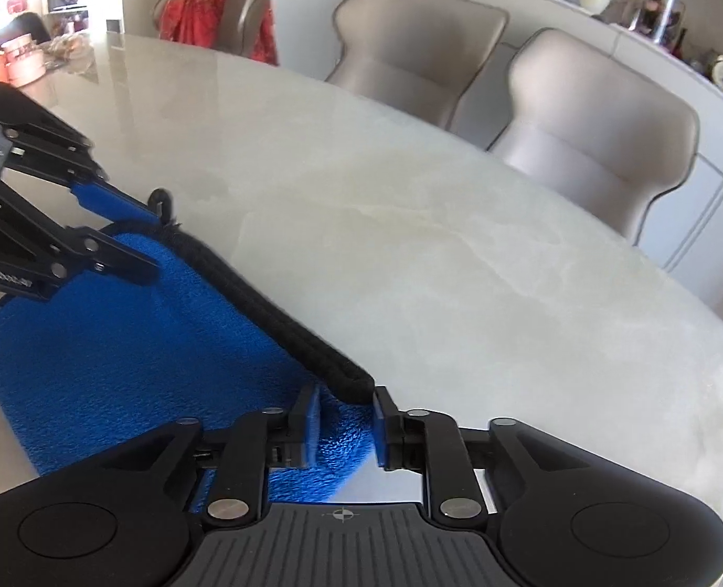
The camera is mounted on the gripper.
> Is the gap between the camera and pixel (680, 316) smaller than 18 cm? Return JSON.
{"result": false}
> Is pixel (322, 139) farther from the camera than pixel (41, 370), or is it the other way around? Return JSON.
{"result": "pixel (322, 139)"}
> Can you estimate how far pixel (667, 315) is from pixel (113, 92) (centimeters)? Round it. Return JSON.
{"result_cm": 69}
